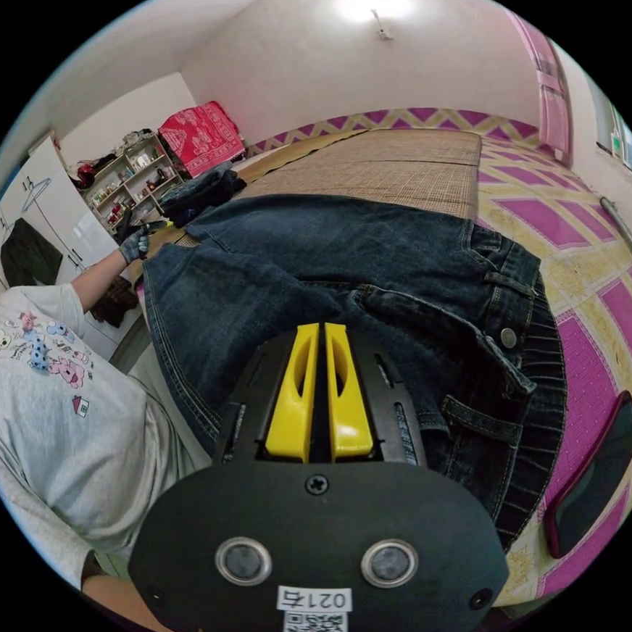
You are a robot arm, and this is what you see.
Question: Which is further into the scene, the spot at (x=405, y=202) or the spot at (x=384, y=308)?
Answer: The spot at (x=405, y=202).

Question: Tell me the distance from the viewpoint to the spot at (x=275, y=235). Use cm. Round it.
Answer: 41 cm.

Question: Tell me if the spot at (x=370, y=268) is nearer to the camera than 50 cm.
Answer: Yes.

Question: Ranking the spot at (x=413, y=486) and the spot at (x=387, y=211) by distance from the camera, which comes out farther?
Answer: The spot at (x=387, y=211).

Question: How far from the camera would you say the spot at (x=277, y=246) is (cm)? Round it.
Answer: 37 cm.

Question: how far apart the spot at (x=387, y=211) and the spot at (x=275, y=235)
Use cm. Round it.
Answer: 23 cm.

